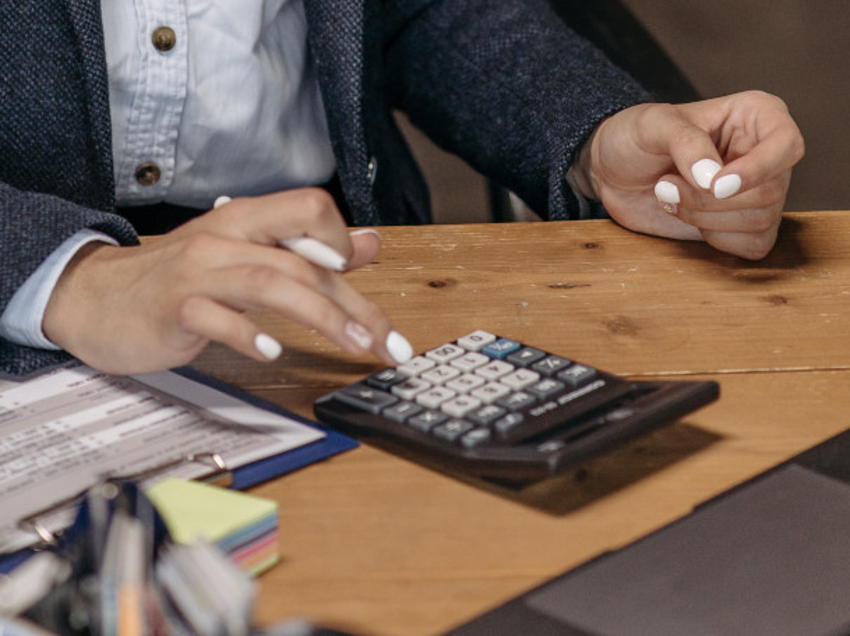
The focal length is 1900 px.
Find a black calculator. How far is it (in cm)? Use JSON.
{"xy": [504, 409], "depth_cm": 77.4}
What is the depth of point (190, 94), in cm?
116.1
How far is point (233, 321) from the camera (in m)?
0.80
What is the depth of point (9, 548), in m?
0.71
